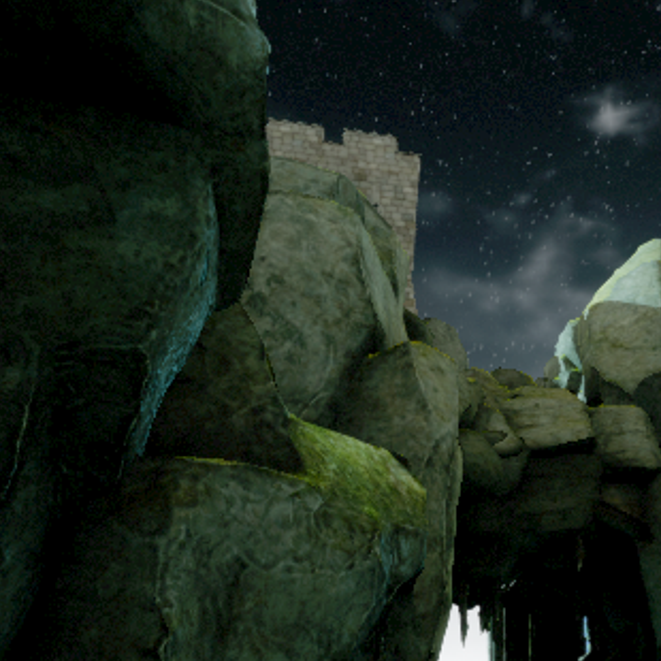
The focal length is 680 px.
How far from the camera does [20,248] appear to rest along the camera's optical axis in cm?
488

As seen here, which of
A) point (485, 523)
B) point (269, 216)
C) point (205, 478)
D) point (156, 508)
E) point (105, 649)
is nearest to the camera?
point (105, 649)

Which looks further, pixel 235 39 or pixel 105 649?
pixel 235 39

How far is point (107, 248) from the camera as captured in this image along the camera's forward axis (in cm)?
511

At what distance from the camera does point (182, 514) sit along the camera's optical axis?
520 cm

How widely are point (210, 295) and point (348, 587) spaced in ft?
9.15

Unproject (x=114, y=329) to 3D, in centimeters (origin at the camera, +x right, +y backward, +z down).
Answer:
(-141, -499, 2)

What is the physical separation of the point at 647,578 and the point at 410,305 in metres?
13.0

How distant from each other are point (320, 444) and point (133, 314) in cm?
285

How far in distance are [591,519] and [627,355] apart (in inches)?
274

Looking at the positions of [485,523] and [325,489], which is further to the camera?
[485,523]

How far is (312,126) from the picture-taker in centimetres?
3107

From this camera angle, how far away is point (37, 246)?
4922 millimetres

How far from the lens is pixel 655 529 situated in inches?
815

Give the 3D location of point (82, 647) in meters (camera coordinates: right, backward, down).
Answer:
(-1.60, -4.69, 2.11)

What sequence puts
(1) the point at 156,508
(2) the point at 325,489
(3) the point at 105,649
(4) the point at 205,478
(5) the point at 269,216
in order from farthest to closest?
(5) the point at 269,216
(2) the point at 325,489
(4) the point at 205,478
(1) the point at 156,508
(3) the point at 105,649

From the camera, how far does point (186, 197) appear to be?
5.46 meters

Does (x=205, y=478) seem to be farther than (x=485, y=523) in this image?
No

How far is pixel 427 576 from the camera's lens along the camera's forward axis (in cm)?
1003

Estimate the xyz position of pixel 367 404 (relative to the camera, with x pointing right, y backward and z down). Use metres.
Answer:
(0.66, -11.35, 1.25)

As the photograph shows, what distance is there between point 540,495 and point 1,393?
19677mm

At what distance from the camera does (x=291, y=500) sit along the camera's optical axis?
605cm

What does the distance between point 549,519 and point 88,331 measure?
19428 millimetres
